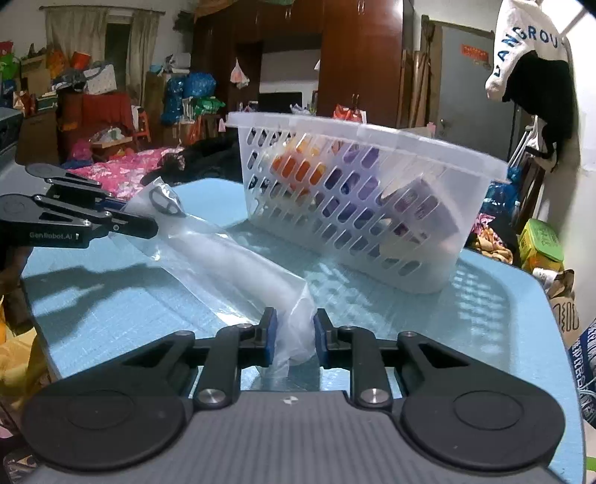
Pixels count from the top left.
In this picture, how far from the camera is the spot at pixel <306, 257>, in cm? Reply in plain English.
The spot at pixel <306, 257> appears at a camera distance of 27.1 centimeters.
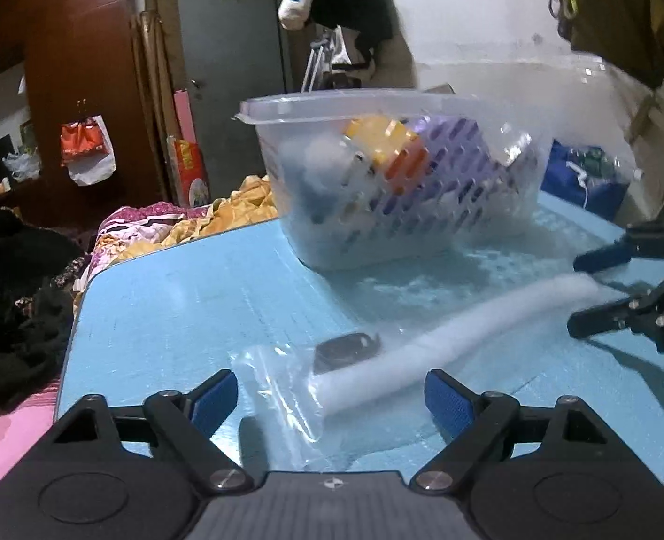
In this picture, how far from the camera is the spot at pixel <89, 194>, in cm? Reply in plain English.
The spot at pixel <89, 194> appears at a camera distance of 187.6 centimeters.
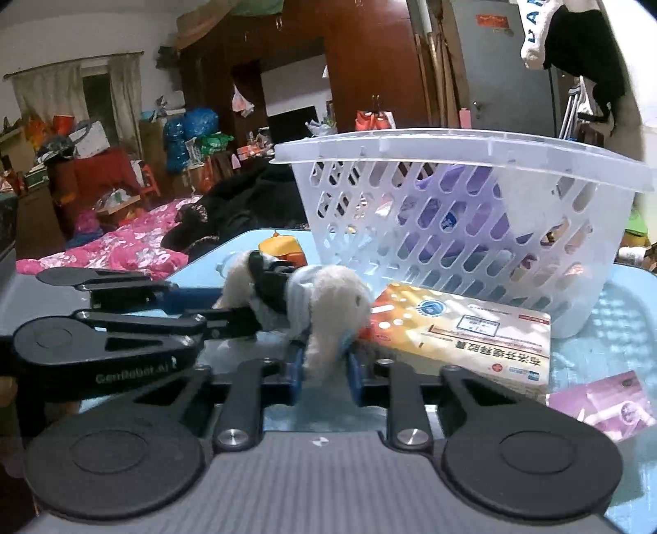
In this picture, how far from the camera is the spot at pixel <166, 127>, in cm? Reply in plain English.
The spot at pixel <166, 127> appears at a camera distance of 278.3 centimeters.
